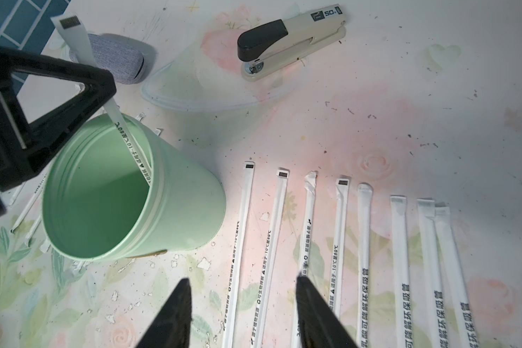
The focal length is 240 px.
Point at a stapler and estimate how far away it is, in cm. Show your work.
Pixel: (277, 43)
Endpoints: (241, 60), (343, 13)
Span in pixels = sqrt((343 - 241)**2 + (60 - 13)**2) = 112 px
Actual span ~ 14.6 cm
Depth = focal length * actual span / span in pixels = 240 * 14.6 / 112 = 31.3 cm
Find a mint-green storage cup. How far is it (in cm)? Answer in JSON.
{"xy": [101, 216], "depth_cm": 23.6}
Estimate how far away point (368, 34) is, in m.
0.33
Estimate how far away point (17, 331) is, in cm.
33.9
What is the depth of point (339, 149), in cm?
29.6
